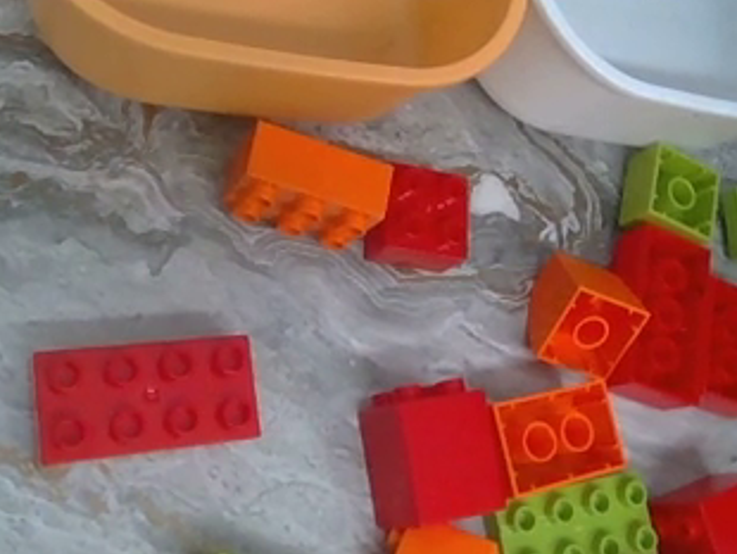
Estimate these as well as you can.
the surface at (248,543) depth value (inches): 11
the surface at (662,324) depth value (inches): 14
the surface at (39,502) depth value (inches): 11
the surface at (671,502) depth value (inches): 13
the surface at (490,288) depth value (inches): 14
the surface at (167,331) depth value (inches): 12
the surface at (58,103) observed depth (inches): 12
